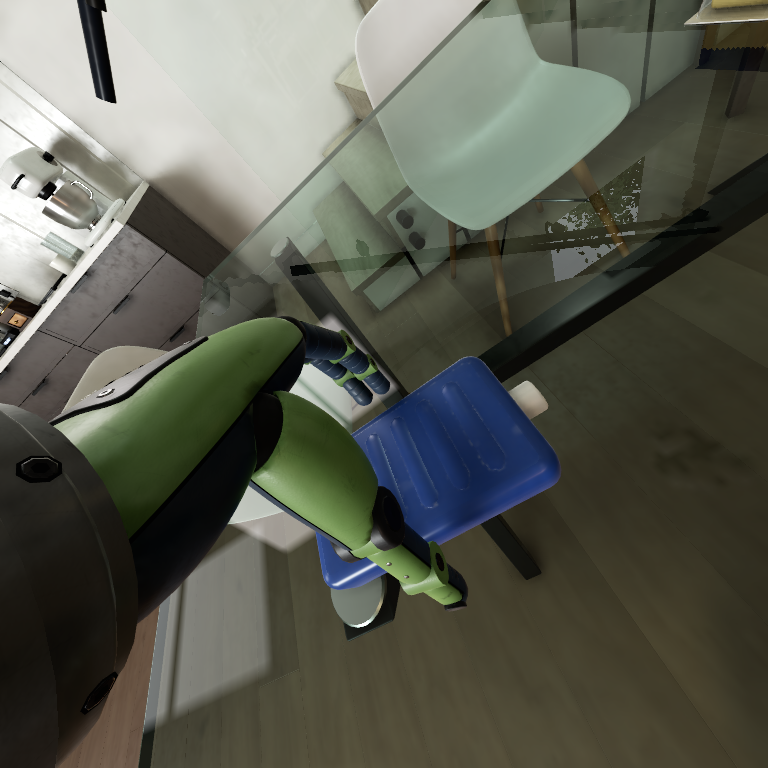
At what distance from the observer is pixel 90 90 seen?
1.403 metres

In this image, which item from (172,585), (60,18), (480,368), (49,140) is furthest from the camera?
(49,140)

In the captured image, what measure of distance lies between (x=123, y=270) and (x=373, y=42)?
1.469 metres

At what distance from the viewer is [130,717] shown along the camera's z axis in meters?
1.242

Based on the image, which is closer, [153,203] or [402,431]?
[402,431]

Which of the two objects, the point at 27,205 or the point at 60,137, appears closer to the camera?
the point at 60,137

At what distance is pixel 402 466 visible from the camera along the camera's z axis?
0.189 metres

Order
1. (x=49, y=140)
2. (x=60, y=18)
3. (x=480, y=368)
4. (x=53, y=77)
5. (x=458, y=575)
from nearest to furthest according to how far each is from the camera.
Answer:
1. (x=458, y=575)
2. (x=480, y=368)
3. (x=60, y=18)
4. (x=53, y=77)
5. (x=49, y=140)

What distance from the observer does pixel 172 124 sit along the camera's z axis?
1564mm

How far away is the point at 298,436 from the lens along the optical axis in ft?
0.257

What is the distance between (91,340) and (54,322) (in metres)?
0.158

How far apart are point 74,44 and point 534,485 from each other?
240.7 centimetres

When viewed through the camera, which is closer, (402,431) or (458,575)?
(458,575)

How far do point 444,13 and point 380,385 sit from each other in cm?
110.9

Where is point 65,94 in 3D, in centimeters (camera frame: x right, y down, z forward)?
(-149.6, -136.0, 138.9)

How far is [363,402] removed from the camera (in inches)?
8.83

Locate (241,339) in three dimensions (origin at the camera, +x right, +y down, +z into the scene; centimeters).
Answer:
(-4.3, -1.3, 8.9)

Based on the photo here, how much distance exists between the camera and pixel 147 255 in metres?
1.441

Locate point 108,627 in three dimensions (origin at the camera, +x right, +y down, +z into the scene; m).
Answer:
(-0.035, 0.031, 0.038)

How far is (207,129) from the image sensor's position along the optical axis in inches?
63.73

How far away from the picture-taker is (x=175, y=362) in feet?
0.238

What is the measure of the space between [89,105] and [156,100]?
0.298m

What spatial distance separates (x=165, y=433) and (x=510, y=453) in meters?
0.152
